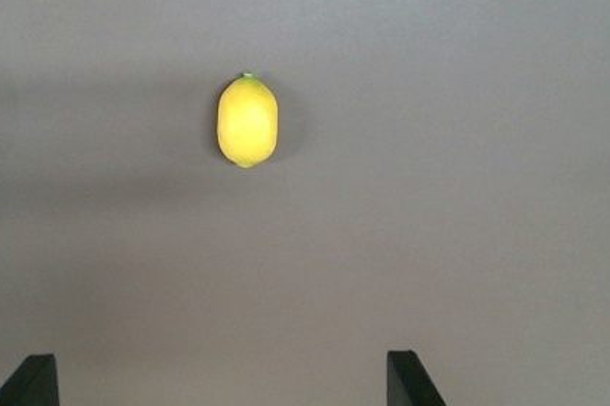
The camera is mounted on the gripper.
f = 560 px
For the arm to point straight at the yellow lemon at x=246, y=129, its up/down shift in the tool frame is 1.7in up.
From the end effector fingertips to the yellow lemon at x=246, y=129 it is 14.6in.
